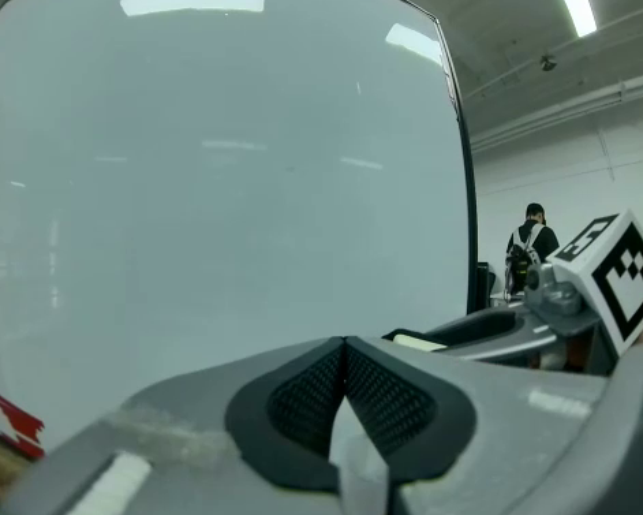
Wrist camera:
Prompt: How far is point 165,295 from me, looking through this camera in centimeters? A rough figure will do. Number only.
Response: 16

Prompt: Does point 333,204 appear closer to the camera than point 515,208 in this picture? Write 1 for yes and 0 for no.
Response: 1

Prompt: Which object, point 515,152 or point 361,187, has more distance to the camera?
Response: point 515,152

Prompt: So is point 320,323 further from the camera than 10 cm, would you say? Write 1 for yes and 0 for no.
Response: 1

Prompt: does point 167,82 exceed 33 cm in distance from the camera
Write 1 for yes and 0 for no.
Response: 0

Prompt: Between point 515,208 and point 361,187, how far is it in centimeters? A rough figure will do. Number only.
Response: 272

